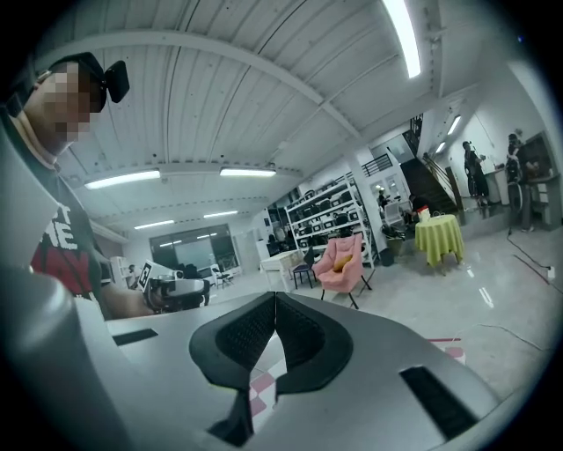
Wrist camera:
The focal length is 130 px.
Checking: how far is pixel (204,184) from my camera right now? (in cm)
295 centimeters.
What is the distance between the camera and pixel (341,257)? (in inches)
That's 78 inches.
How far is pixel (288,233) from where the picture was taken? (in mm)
It's 5643 millimeters away.
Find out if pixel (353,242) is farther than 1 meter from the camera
Yes.
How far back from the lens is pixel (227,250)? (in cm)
Approximately 508 centimeters.
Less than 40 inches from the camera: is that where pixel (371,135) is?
No.
